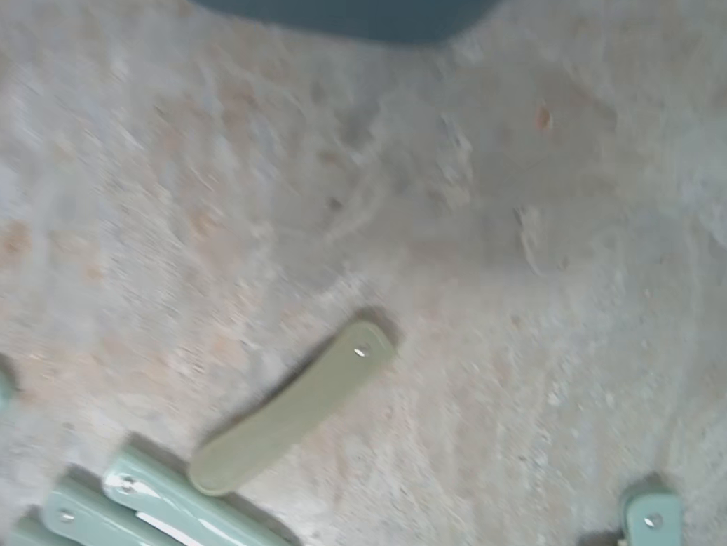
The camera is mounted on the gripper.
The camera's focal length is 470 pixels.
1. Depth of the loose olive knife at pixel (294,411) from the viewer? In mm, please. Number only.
202
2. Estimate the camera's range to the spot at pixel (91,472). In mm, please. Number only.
195
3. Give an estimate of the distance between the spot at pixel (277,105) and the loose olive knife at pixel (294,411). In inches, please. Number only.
4.8
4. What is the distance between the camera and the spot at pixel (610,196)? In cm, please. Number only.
21.7
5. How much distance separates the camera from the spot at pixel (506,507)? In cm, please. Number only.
21.3
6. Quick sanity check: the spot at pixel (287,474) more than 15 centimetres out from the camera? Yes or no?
Yes
